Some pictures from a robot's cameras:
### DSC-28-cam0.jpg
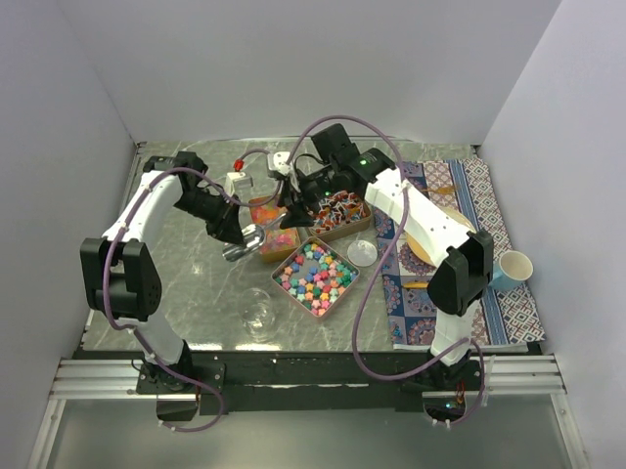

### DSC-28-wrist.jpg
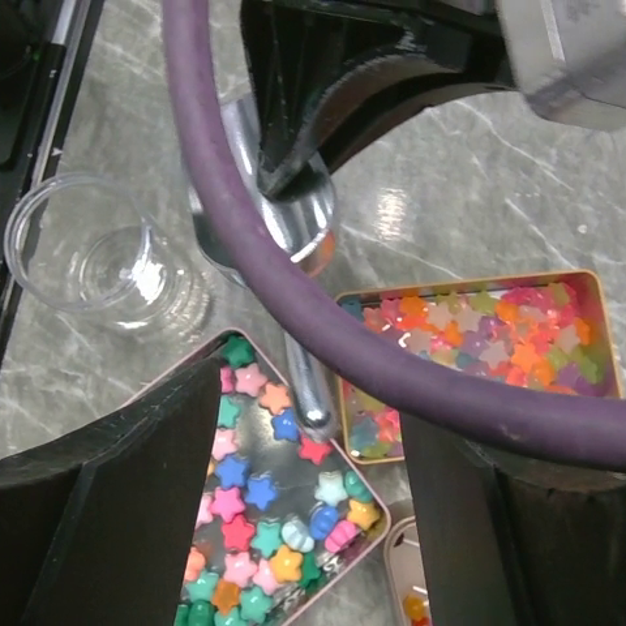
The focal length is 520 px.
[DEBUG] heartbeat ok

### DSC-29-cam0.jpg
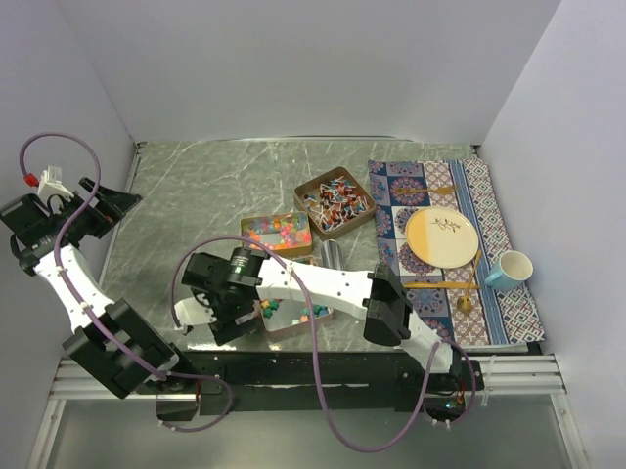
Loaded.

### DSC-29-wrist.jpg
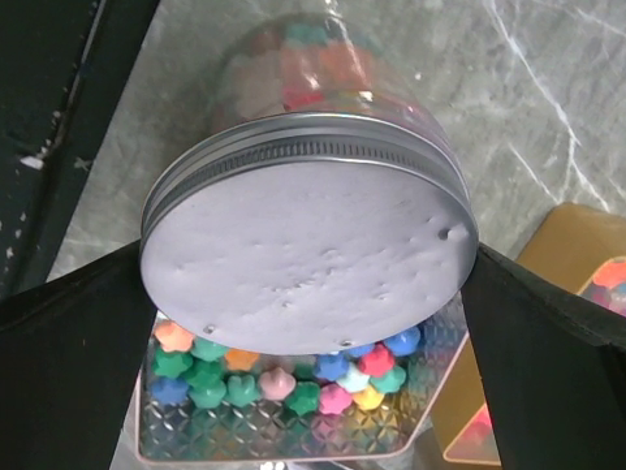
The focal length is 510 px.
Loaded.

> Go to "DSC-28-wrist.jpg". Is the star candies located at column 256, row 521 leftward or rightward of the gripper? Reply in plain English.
Left, no doubt.
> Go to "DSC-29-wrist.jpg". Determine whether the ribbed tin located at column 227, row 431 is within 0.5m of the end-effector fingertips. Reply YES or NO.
YES.
